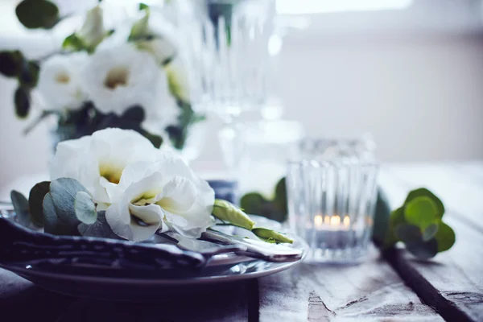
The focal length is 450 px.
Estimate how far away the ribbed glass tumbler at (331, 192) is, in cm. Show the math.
Endpoints: (331, 138), (331, 263)
Actual span ≈ 12.0 cm
Apparent span = 263 - 138 = 125 px
Distance = focal length * actual span / apparent span = 450 * 12.0 / 125 = 43.2 cm
